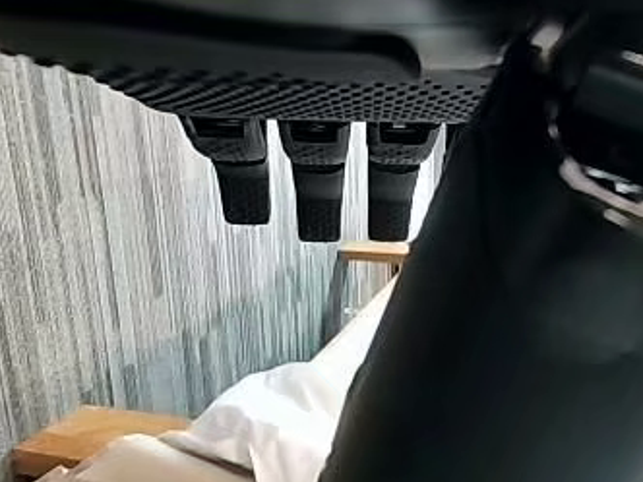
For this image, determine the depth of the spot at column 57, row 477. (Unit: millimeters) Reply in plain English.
The spot at column 57, row 477 has a depth from the camera of 867 millimeters.
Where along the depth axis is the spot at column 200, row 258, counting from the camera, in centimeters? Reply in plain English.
From the viewpoint of this photo, the spot at column 200, row 258 is 127.6 centimeters away.
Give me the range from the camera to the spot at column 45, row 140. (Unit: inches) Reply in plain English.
Along the camera's viewing axis, the spot at column 45, row 140 is 35.6 inches out.
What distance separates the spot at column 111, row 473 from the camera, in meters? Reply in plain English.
In this image, the depth of the spot at column 111, row 473 is roughly 0.863 meters.
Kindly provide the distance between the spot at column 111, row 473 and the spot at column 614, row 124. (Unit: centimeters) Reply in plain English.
The segment joining the spot at column 111, row 473 and the spot at column 614, row 124 has a length of 92.7 centimeters.
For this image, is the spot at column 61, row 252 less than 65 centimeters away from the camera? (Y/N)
N.
